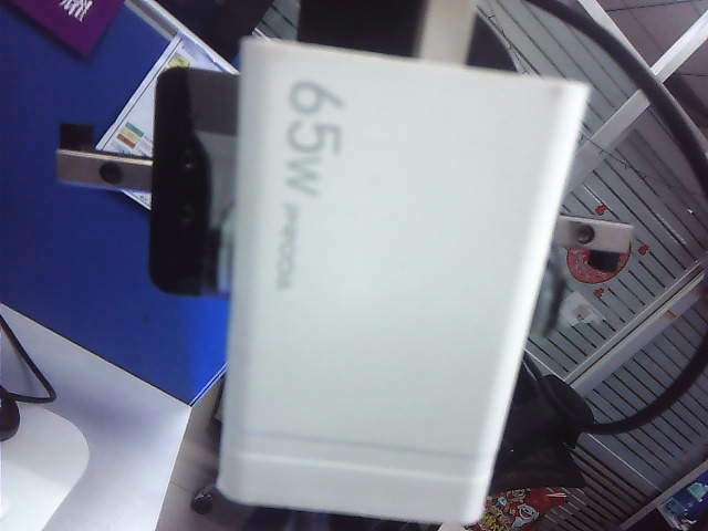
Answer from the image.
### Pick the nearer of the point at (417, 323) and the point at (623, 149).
The point at (417, 323)

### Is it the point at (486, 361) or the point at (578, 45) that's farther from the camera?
The point at (578, 45)

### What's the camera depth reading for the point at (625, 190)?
1.8 m

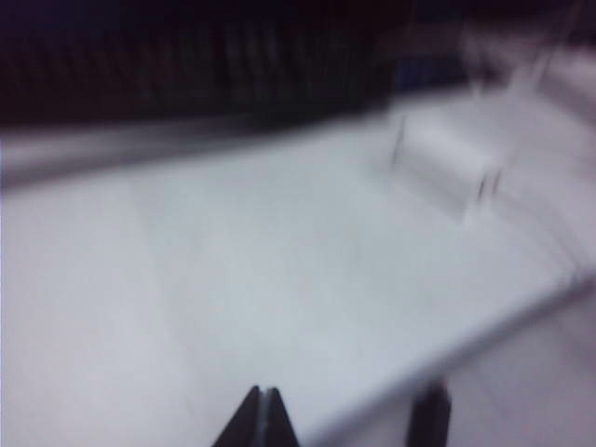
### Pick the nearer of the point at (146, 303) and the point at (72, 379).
The point at (72, 379)

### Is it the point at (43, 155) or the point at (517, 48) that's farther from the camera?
The point at (517, 48)

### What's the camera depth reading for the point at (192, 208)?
0.3 m

